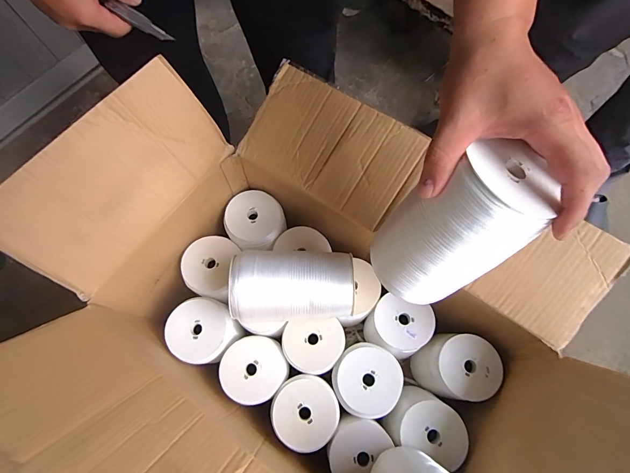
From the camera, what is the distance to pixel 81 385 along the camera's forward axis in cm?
31.8

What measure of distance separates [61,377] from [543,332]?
1.588 feet

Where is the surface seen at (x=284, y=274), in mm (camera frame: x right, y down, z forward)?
(-36, 45, 410)

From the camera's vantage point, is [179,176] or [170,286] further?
[170,286]

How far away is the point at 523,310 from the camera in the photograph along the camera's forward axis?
1.238 feet

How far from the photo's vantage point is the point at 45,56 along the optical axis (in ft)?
3.197

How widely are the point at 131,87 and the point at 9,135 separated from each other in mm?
960

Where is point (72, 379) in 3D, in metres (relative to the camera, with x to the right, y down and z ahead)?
(-0.225, 0.132, 0.319)

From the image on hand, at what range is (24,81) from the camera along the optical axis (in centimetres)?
97.6

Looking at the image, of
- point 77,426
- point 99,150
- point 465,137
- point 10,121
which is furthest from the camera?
point 10,121

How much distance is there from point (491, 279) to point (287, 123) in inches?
12.16

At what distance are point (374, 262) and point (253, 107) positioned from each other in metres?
0.881

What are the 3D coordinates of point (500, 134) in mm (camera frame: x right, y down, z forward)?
(123, -68, 227)

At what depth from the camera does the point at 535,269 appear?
0.372 metres

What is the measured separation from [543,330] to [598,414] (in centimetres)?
8.5

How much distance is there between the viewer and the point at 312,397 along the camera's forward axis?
449 millimetres

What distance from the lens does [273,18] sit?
464 millimetres

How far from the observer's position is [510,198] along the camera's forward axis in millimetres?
224

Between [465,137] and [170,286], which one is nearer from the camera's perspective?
[465,137]

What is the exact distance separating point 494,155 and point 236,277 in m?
0.294

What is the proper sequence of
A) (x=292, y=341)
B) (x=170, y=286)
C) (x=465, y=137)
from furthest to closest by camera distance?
(x=170, y=286) → (x=292, y=341) → (x=465, y=137)

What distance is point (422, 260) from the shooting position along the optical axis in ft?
0.923

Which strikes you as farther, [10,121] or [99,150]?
[10,121]
